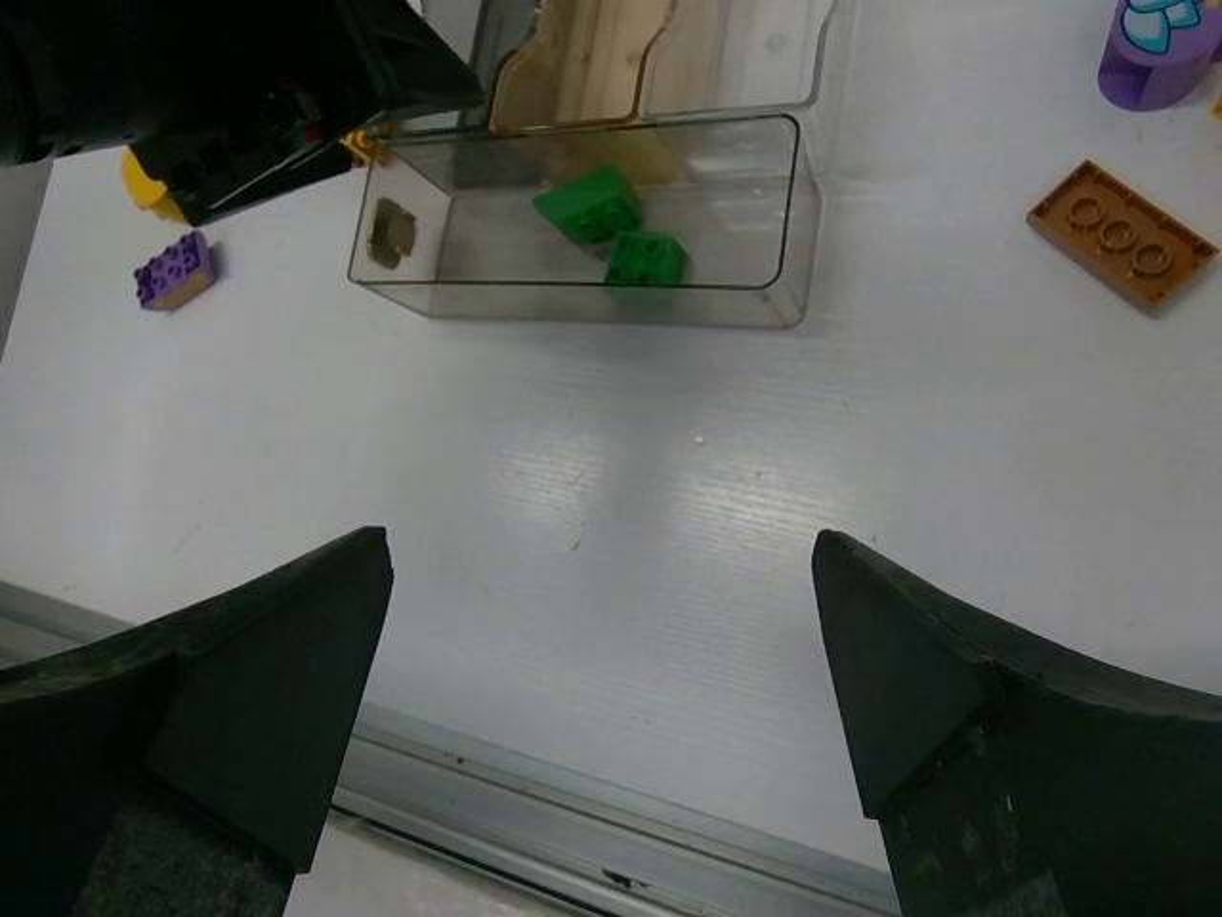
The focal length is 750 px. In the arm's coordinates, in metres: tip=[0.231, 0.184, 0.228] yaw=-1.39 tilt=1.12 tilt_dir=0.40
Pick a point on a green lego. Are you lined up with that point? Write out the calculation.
Green lego: pixel (592, 209)
Where the gripper would land if lowered vertically: (811, 582)
Error right in the image ~ -0.092 m
Error up in the image ~ 0.186 m
Image right, in the arm's axes = (cos(yaw), sin(yaw)) = (cos(-1.39), sin(-1.39)) = (0.180, -0.984)
Image up, in the arm's axes = (-sin(yaw), cos(yaw)) = (0.984, 0.180)
Move = error right * image right + error up * image up = -0.092 * (0.180, -0.984) + 0.186 * (0.984, 0.180) = (0.166, 0.124) m
Goal = tip + move = (0.231, 0.184) + (0.166, 0.124) = (0.397, 0.308) m
Length of the move = sqrt(0.166**2 + 0.124**2) = 0.207 m
Lined up (within 0.02 m)? 0.207 >= 0.02, so no
